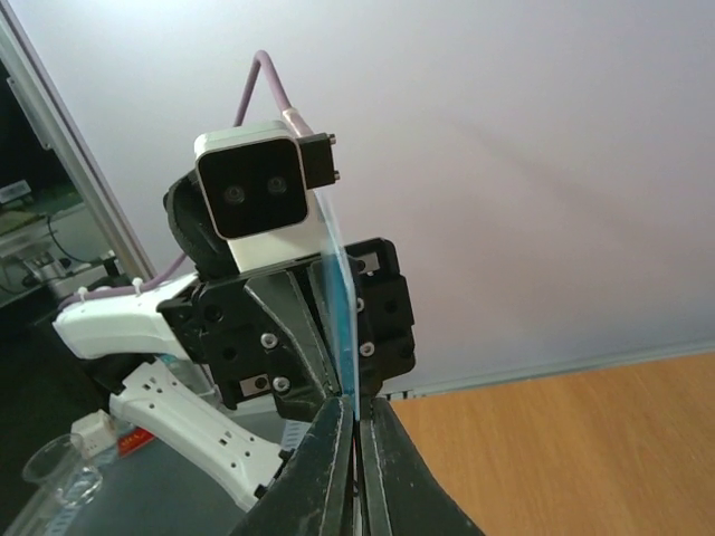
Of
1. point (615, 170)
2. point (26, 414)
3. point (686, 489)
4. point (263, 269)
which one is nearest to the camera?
point (263, 269)

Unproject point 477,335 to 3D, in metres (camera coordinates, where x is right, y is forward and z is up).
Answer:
(0.208, 0.742, -0.120)

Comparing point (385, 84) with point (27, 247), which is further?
point (27, 247)

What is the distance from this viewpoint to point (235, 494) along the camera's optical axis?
18.08 inches

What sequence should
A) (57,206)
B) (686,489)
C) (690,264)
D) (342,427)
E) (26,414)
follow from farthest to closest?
1. (26,414)
2. (57,206)
3. (690,264)
4. (686,489)
5. (342,427)

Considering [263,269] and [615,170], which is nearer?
[263,269]

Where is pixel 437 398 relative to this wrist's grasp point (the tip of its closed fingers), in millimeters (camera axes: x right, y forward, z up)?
(134, 617, -183)

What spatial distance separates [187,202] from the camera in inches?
9.96

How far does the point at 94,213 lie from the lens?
699 mm

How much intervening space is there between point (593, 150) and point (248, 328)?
566 millimetres

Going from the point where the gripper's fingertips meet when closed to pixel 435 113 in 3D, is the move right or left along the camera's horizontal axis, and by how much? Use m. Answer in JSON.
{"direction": "right", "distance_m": 0.107}

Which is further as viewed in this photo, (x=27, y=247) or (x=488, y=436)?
(x=27, y=247)

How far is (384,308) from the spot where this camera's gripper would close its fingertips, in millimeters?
126

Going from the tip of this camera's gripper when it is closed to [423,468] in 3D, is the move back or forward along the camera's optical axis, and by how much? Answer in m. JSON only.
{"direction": "back", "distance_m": 0.033}

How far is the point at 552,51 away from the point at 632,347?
49.6cm

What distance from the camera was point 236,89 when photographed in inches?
23.32

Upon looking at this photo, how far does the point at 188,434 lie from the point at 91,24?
0.535 m

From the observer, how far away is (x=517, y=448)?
0.590 metres

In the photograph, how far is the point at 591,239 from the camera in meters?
0.646

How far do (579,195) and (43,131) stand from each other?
0.804m

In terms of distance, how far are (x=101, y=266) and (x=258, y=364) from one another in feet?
2.459

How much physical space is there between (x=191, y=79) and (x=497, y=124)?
416 mm

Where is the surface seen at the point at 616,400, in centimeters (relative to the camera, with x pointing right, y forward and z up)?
(36.7, 61.0, -19.0)

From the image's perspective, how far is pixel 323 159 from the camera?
0.192 m

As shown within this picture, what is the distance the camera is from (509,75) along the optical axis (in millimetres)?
553

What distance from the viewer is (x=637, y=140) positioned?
0.576 m

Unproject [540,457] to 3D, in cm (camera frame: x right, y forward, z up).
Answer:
(24.3, 57.0, -25.2)
